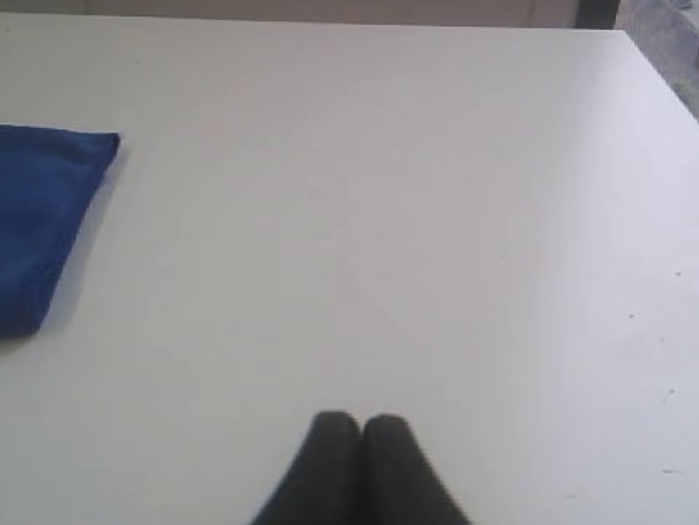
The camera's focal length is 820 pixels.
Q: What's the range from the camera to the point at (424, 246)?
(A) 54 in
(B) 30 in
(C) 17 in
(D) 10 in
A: (C)
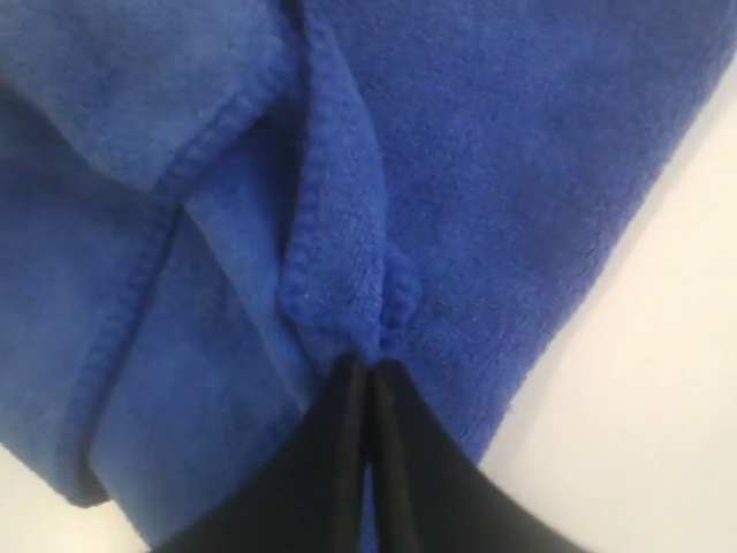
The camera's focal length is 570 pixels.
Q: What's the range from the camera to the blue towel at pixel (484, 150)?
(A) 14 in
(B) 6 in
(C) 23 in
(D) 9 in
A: (B)
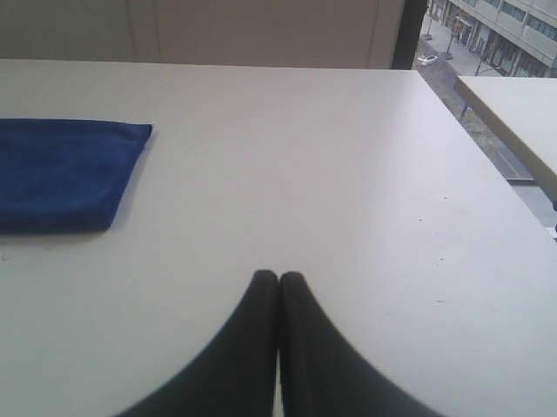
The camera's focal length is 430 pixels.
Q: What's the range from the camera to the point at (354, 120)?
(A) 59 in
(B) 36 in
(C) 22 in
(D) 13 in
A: (C)
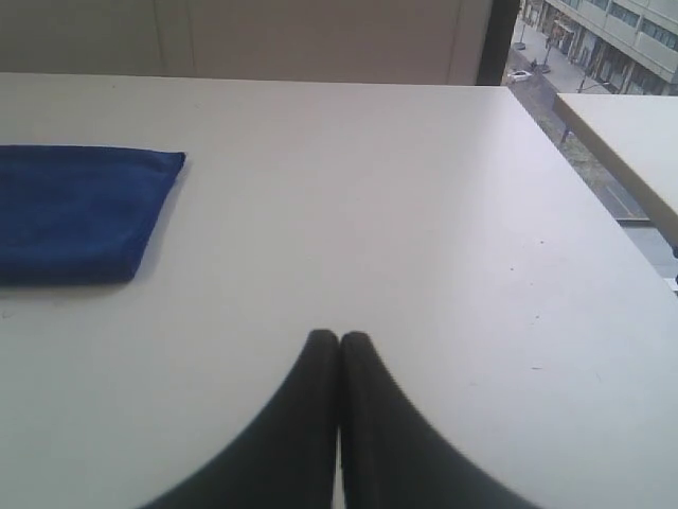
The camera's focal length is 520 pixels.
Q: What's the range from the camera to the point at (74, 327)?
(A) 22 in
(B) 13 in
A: (B)
